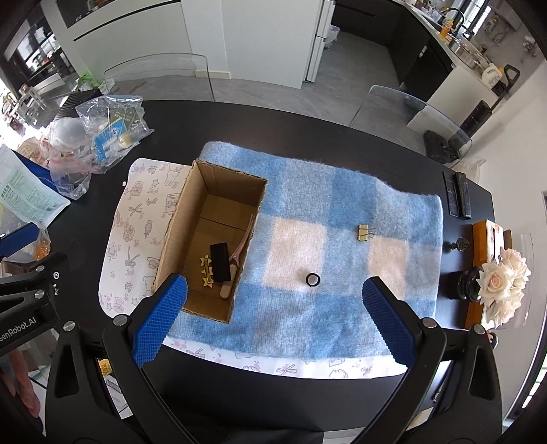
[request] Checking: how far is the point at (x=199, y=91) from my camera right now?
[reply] 139.2 centimetres
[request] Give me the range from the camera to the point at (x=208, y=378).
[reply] 33.6 centimetres
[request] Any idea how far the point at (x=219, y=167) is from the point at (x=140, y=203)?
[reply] 27.2 centimetres
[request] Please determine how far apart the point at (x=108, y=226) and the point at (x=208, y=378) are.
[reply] 41.1 centimetres
